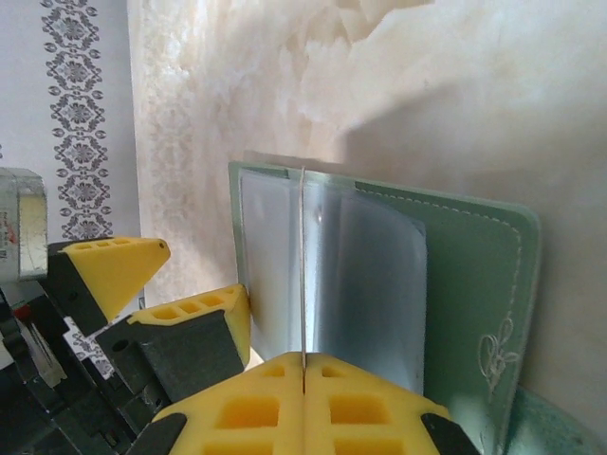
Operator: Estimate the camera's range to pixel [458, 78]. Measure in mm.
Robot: 91 millimetres
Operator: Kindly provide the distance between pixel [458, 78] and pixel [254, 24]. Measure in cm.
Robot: 13.0 centimetres
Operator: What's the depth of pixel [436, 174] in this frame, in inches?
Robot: 3.9 inches
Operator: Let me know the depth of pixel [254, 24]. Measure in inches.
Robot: 7.3 inches
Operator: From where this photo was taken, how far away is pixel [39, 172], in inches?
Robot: 21.2 inches
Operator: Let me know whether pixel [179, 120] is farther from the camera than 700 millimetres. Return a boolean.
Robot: False
